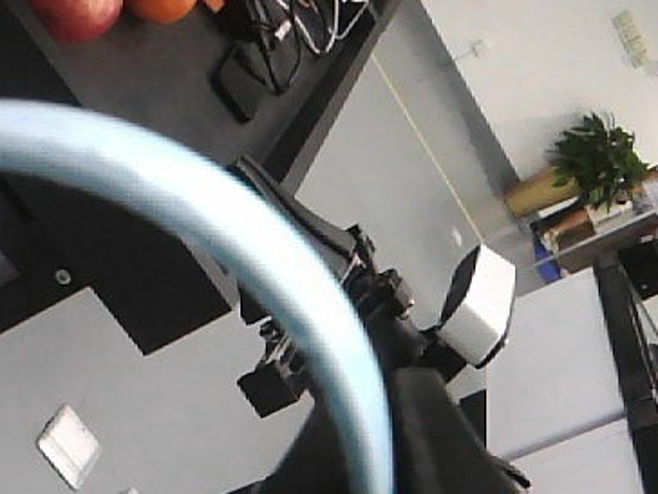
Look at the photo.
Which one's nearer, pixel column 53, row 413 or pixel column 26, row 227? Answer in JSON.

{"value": "pixel column 26, row 227"}

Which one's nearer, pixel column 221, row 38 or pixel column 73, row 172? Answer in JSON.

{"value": "pixel column 73, row 172"}

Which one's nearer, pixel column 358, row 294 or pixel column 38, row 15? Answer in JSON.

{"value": "pixel column 358, row 294"}

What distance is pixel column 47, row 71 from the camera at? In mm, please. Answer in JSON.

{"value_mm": 706}

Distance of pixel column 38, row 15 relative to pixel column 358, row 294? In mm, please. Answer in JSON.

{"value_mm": 424}

